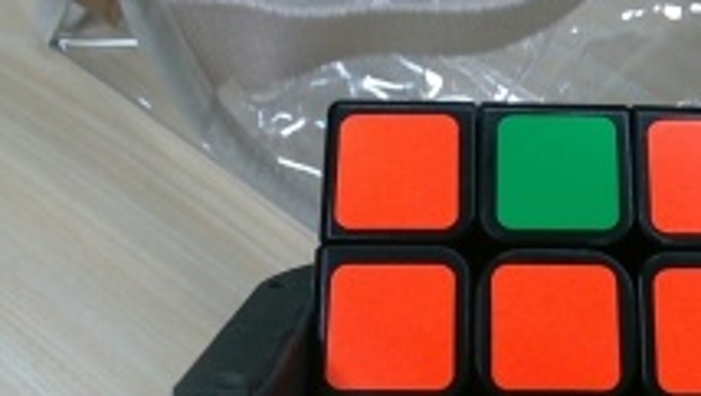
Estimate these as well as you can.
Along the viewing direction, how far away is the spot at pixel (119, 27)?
about 31.9 cm
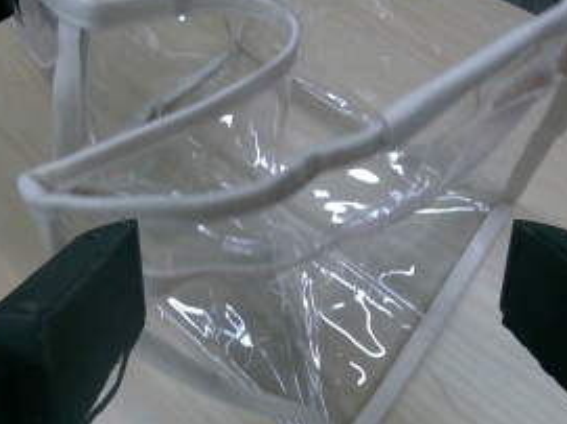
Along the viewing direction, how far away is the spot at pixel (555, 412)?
about 23.5 cm
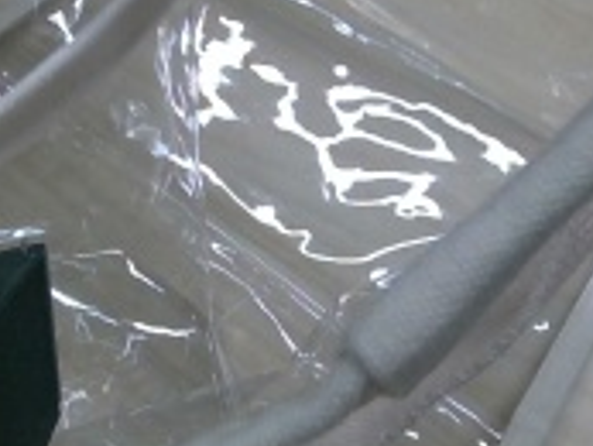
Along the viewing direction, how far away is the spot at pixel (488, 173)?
about 25.6 cm
